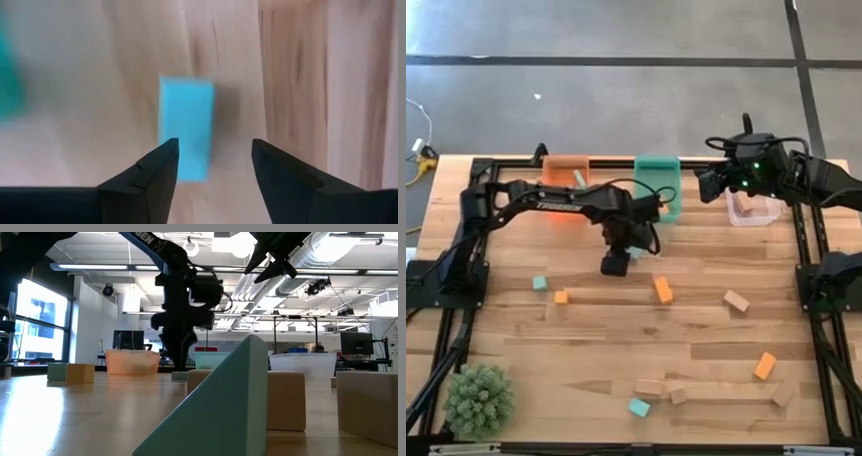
Should the end effector go left or right so it's aligned with the teal block at pixel 185,135?
Left.
What is the depth gap between the gripper fingertips and the teal block at pixel 185,135, along the approach direction only?
1.0 cm.
Find the gripper-frame vertical offset from the pointing axis to the teal block at pixel 185,135.
Up 0.3 cm.
